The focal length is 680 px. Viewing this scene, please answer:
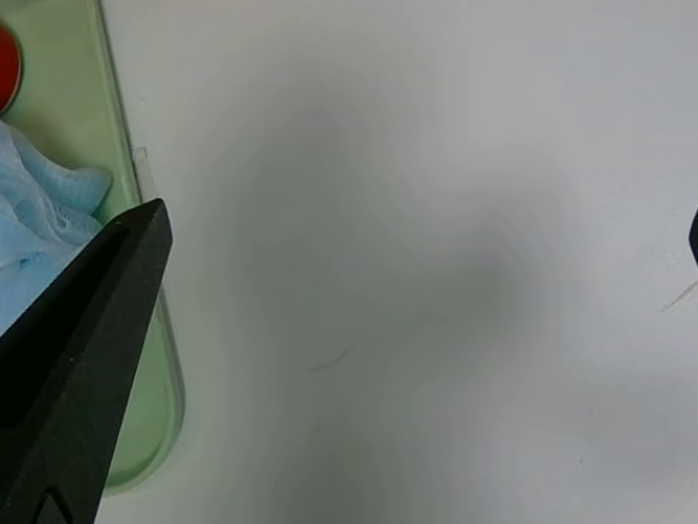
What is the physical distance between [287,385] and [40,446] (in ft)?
0.660

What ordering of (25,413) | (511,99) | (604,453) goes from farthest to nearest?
(511,99), (604,453), (25,413)

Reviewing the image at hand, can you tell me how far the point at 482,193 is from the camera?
0.862 feet

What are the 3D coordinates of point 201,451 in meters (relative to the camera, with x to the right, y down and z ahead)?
(-0.060, 0.078, 0.283)

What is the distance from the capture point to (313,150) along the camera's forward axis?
283 mm

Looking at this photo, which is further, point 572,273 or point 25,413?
point 572,273

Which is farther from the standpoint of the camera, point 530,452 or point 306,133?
point 306,133

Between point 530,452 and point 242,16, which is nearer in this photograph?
point 530,452

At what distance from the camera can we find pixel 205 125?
0.296 m

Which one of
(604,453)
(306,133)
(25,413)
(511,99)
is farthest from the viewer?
(306,133)

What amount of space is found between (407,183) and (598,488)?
133 millimetres

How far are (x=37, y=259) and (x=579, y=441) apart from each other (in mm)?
211

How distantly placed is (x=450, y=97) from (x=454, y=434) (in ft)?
0.429

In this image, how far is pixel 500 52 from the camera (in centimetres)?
26.7

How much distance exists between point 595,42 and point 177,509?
25.1cm

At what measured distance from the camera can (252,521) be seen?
0.900 feet

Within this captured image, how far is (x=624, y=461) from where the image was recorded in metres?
0.239

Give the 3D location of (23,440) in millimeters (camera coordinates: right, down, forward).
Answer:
(-36, 20, 76)

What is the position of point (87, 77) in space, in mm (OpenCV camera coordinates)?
(-118, -84, 310)

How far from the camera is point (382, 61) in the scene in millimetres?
279

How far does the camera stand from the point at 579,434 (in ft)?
0.801

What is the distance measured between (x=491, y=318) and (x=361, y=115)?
97 mm

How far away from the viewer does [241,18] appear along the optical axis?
297mm
